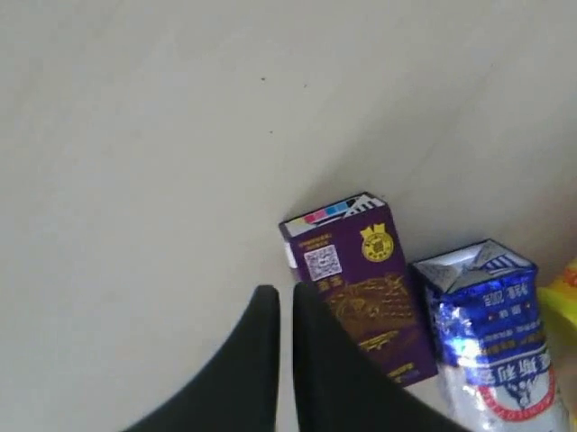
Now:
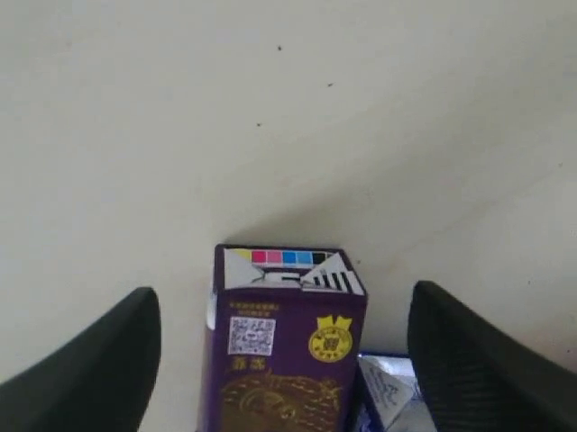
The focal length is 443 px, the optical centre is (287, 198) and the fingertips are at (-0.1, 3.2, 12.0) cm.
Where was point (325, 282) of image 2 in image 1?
[358, 210]
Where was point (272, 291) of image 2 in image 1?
[323, 226]
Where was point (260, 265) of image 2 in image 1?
[313, 222]
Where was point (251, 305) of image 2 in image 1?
[313, 240]
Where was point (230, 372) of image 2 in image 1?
[320, 294]
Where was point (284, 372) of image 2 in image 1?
[356, 280]
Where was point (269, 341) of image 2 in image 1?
[336, 262]
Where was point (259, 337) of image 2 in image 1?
[328, 262]
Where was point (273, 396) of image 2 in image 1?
[357, 301]
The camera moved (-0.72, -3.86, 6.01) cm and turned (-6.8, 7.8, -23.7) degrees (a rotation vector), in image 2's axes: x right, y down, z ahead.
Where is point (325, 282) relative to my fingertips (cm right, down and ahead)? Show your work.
In image 1: (358, 210)
Lens distortion: small
Corrected for the turn = (358, 210) rotated by (6.8, -7.8, 23.7) degrees = (299, 174)
Shift in y = 174 - 282 = -108 px
Pixels from centre = 174 - 198 = -24 px
Depth = (focal length · move down - pixels from centre · move ahead) / shift = (443 · (-3.86) - (-24) · 6.01) / (-108) = (-1709.98 - (-144.24)) / (-108) = -1565.74 / (-108) = 14.5 cm
Right of the camera = (x - centre x) · depth / focal length = (325 - 287) · 14.5 / 443 = 1.2 cm
Down from the camera = (y - centre y) · depth / focal length = (282 - 198) · 14.5 / 443 = 2.7 cm
Offset = (right, down, depth) - fingertips = (1.2, 2.7, 14.5) - (-0.1, 3.2, 12.0) = (1.3, -0.5, 2.5) cm
Between the fingers? no
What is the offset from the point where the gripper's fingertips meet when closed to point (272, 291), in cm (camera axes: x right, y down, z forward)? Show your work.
In image 1: (323, 226)
Lens distortion: small
Corrected for the turn = (323, 226) rotated by (6.8, -7.8, 23.7) degrees = (261, 175)
Shift in y = 175 - 291 = -116 px
Pixels from centre = 175 - 198 = -23 px
Depth = (focal length · move down - pixels from centre · move ahead) / shift = (443 · (-3.86) - (-23) · 6.01) / (-116) = (-1709.98 - (-138.23)) / (-116) = -1571.75 / (-116) = 13.5 cm
Right of the camera = (x - centre x) · depth / focal length = (272 - 287) · 13.5 / 443 = -0.5 cm
Down from the camera = (y - centre y) · depth / focal length = (291 - 198) · 13.5 / 443 = 2.8 cm
Offset = (right, down, depth) - fingertips = (-0.5, 2.8, 13.5) - (-0.1, 3.2, 12.0) = (-0.4, -0.4, 1.5) cm
Between the fingers? no
